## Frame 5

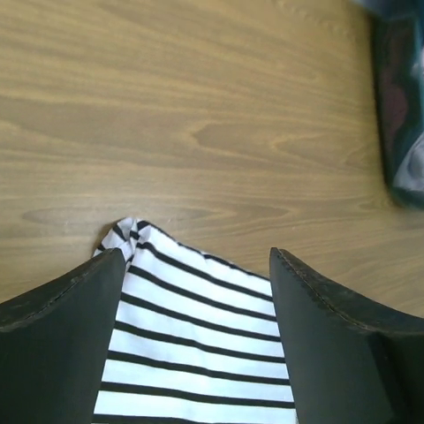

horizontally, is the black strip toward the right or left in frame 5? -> left
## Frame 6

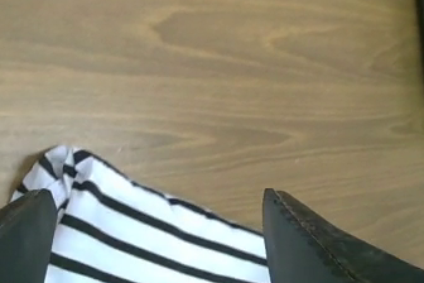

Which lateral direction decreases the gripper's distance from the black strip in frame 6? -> left
